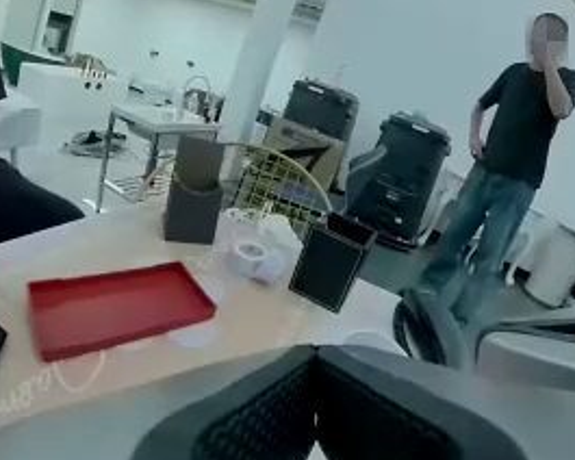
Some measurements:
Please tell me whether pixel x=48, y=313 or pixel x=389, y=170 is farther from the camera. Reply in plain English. Out of pixel x=48, y=313 and pixel x=389, y=170, the one further from the camera is pixel x=389, y=170.
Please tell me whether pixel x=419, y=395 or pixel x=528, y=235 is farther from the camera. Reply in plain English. Out of pixel x=419, y=395 and pixel x=528, y=235, the one further from the camera is pixel x=528, y=235.
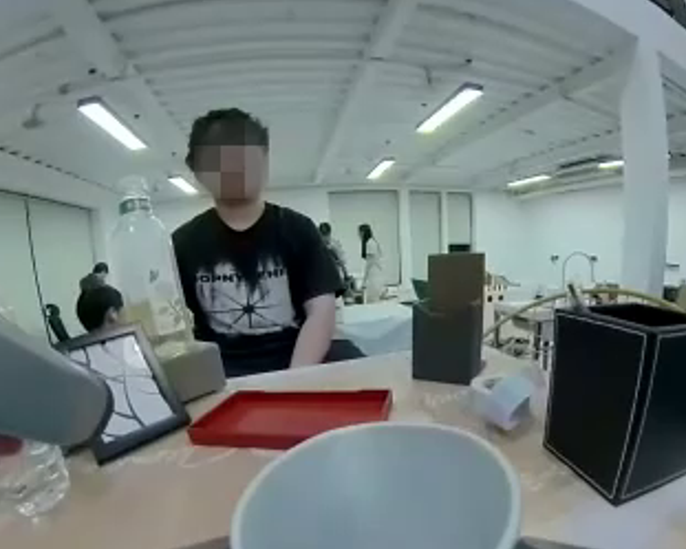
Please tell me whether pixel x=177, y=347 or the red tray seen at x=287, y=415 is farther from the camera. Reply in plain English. Out of pixel x=177, y=347 and the red tray seen at x=287, y=415, the one further from the camera is pixel x=177, y=347.
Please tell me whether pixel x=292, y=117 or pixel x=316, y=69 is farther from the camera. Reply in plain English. Out of pixel x=292, y=117 and pixel x=316, y=69, the one further from the camera is pixel x=292, y=117.
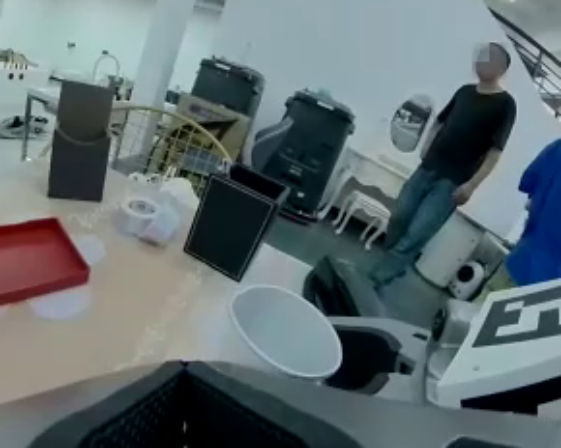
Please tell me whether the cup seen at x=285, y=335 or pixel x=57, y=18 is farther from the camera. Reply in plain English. Out of the cup seen at x=285, y=335 and pixel x=57, y=18, the one further from the camera is pixel x=57, y=18.
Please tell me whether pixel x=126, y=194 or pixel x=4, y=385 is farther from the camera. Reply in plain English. Out of pixel x=126, y=194 and pixel x=4, y=385, the one further from the camera is pixel x=126, y=194.
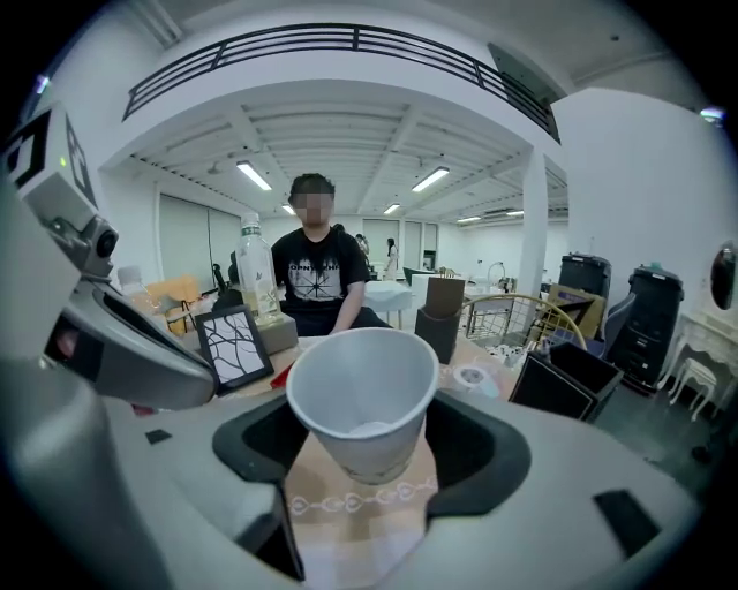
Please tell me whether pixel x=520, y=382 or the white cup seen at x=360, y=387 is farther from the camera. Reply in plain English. Out of pixel x=520, y=382 and the white cup seen at x=360, y=387, the one further from the camera is pixel x=520, y=382.
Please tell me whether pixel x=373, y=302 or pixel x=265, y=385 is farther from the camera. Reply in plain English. Out of pixel x=373, y=302 and pixel x=265, y=385, the one further from the camera is pixel x=373, y=302.
